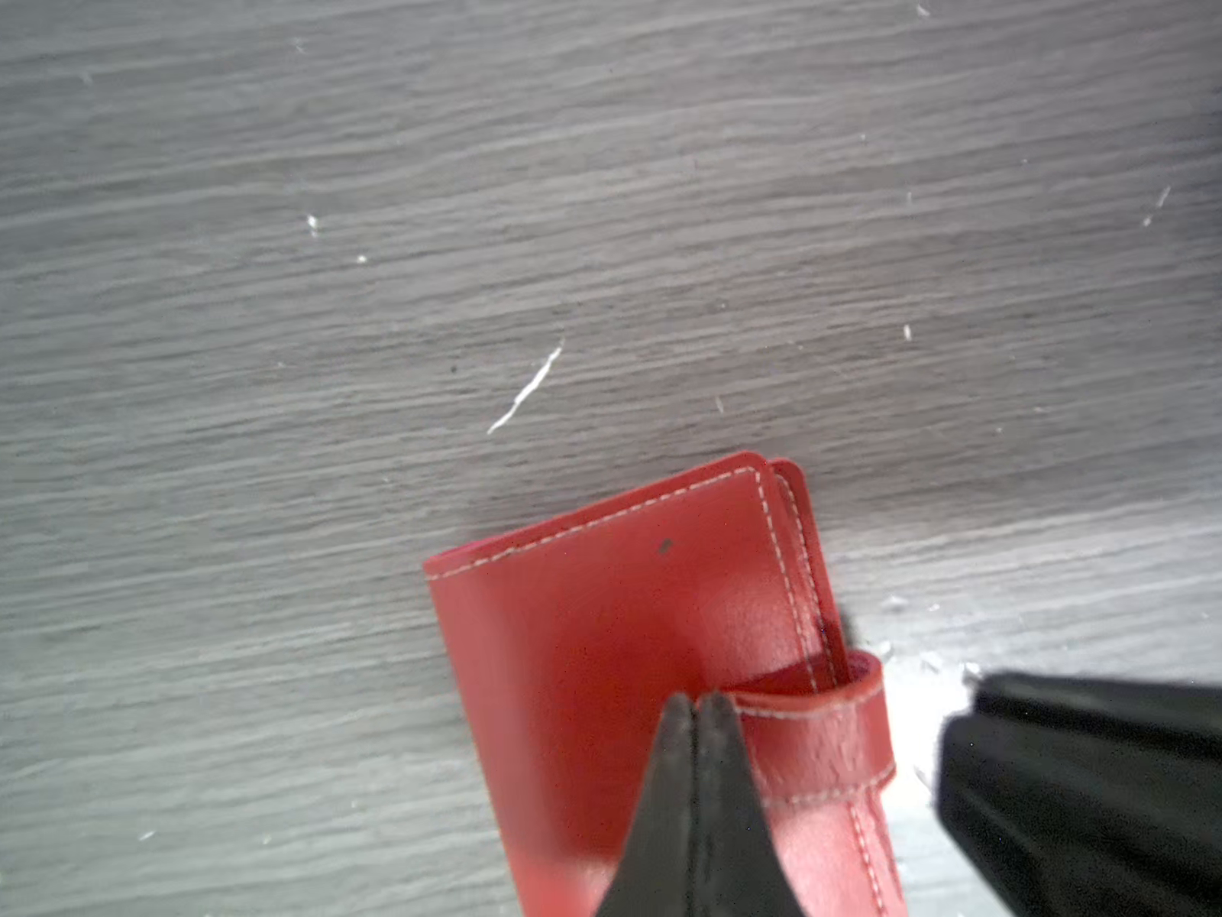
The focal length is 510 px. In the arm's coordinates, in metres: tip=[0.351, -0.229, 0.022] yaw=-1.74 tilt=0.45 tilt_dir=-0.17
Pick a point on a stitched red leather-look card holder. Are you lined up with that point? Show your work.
Stitched red leather-look card holder: at (661, 594)
Where the gripper would land: (680, 700)
Error right in the picture ≈ -0.003 m
Error up in the picture ≈ 0.026 m
Picture right, in the arm's axes = (cos(yaw), sin(yaw)) = (cos(-1.74), sin(-1.74)) = (-0.168, -0.986)
Picture up, in the arm's axes = (-sin(yaw), cos(yaw)) = (0.986, -0.168)
Move = error right × picture right + error up × picture up = -0.003 × (-0.168, -0.986) + 0.026 × (0.986, -0.168) = (0.026, -0.001) m
Target = tip + move = (0.351, -0.229) + (0.026, -0.001) = (0.377, -0.230) m
Distance to move = √(0.026² + (-0.001)²) = 0.026 m
Lined up (within 0.02 m)? 0.026 ≥ 0.02, so no
